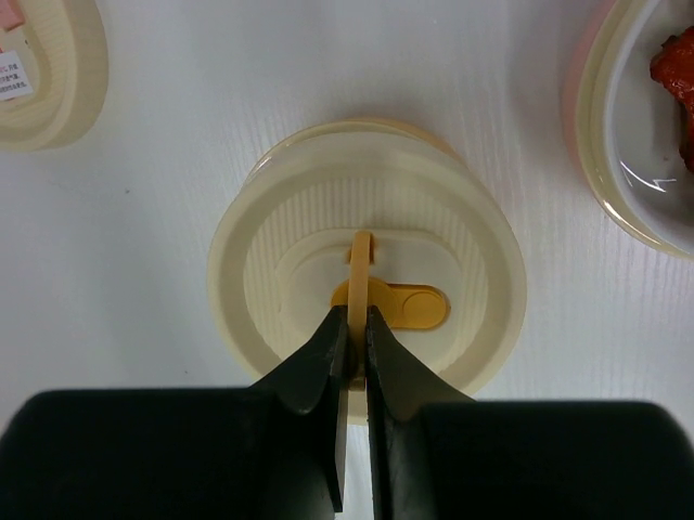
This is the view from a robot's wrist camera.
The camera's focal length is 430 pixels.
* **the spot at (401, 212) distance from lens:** 0.143 metres
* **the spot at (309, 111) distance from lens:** 0.203 metres
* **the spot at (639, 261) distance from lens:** 0.193 metres
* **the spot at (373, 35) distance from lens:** 0.183 metres
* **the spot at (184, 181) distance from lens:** 0.235 metres
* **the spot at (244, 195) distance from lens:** 0.147 metres
